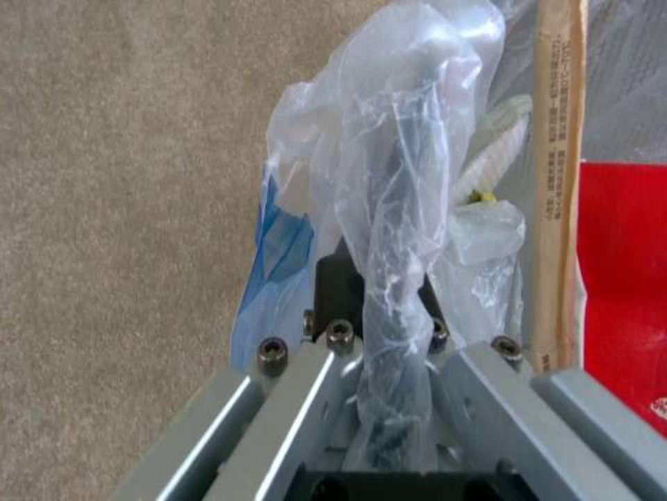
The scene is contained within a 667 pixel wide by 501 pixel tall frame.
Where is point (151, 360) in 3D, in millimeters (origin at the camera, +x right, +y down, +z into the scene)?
(-203, 91, 372)

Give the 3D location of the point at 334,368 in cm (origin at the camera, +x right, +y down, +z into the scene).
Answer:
(0.0, 2.3, 8.7)

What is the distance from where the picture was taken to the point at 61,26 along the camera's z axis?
1.508 ft

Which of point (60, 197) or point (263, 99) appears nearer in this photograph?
point (60, 197)

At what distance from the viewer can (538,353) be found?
13.4 centimetres

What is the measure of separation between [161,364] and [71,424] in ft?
0.29

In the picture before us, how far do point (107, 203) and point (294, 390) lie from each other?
43.0 centimetres

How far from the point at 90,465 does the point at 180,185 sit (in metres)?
0.25

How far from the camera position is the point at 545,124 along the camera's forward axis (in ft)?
0.36

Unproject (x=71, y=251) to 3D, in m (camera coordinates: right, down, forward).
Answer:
(-0.300, 0.001, 0.382)

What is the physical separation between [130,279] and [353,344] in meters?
0.38

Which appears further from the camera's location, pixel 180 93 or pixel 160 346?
pixel 180 93

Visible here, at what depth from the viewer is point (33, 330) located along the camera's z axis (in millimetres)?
350

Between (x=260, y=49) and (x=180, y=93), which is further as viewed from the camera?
(x=260, y=49)

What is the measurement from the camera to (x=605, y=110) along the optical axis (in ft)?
0.54

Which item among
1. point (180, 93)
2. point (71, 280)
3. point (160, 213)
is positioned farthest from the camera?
point (180, 93)

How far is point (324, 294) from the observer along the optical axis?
11.3cm

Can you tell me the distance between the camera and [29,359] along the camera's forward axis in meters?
0.34

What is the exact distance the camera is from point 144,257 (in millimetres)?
403

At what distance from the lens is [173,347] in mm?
383

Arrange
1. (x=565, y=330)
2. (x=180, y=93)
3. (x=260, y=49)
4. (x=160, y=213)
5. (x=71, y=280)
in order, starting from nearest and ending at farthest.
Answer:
(x=565, y=330) → (x=71, y=280) → (x=160, y=213) → (x=180, y=93) → (x=260, y=49)

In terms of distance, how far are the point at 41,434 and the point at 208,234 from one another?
22.1 cm

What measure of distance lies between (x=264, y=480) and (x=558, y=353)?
0.12m
